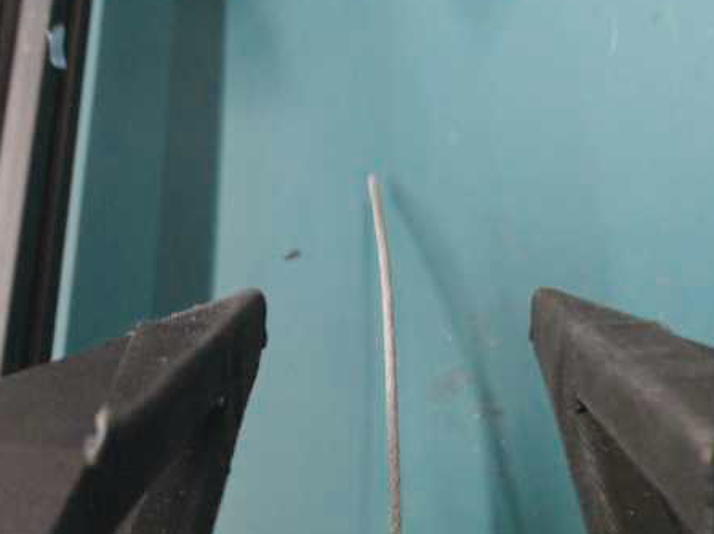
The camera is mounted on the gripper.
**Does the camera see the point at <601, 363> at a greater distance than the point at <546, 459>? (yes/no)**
no

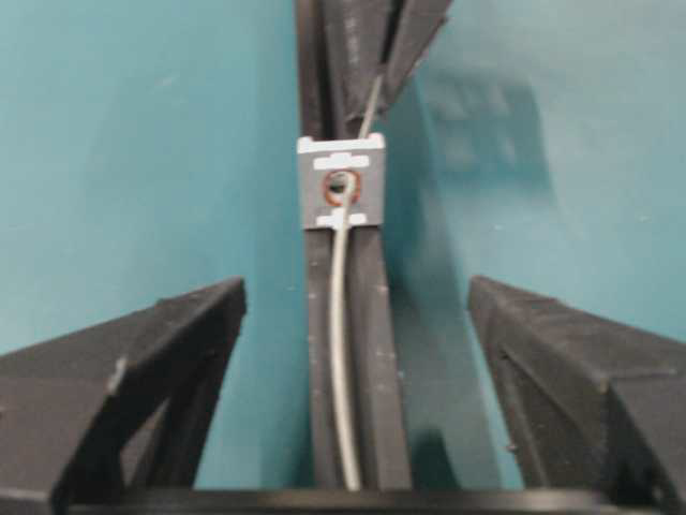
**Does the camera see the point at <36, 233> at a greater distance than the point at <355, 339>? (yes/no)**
yes

